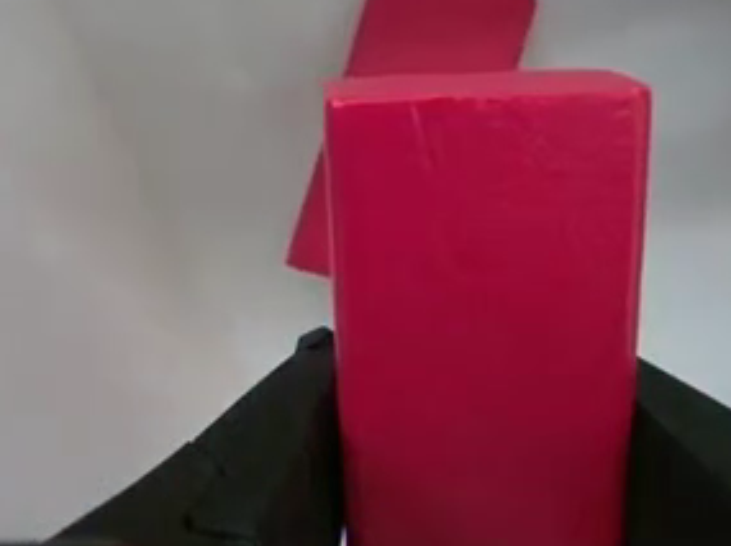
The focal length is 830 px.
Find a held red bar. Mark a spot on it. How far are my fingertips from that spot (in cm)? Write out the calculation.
Where the fingertips would meet: at (468, 373), depth ≈ 11.0 cm
Held red bar: at (488, 324), depth ≈ 7.9 cm
Forward = object depth - fingertip depth = 7.9 - 11.0 = -3.1 cm
Right of the fingertips ≈ -0.1 cm
Down from the fingertips ≈ -1.0 cm
Distance = sqrt(forward^2 + right^2 + down^2) = sqrt((-3.1)^2 + (-0.1)^2 + (-1.0)^2) = 3.3 cm
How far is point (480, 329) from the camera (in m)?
0.079
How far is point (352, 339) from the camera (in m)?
0.079
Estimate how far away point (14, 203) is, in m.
0.128
